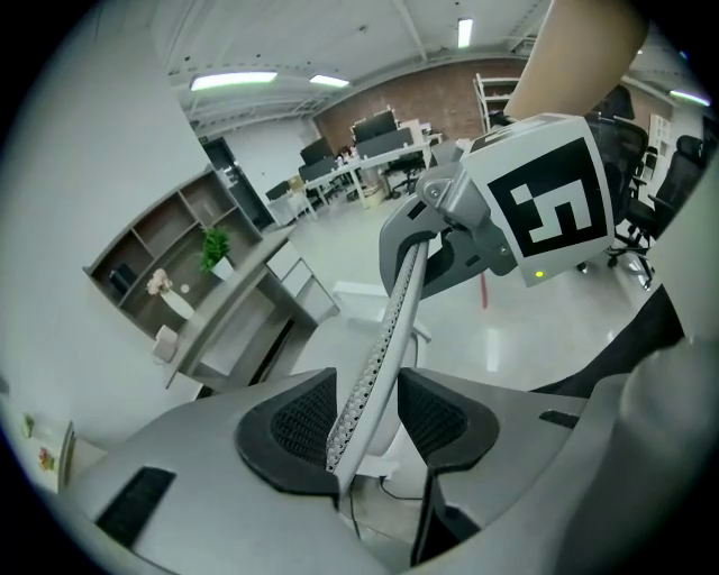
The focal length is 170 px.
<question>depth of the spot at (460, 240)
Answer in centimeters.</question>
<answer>12.5</answer>
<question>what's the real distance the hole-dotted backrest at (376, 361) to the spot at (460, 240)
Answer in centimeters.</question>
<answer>11.2</answer>
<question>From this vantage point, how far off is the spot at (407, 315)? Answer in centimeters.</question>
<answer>10.9</answer>
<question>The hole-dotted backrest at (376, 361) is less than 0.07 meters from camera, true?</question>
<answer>No.</answer>
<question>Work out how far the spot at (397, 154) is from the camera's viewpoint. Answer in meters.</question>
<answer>1.921</answer>
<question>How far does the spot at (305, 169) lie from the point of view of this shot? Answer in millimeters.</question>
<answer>2574</answer>
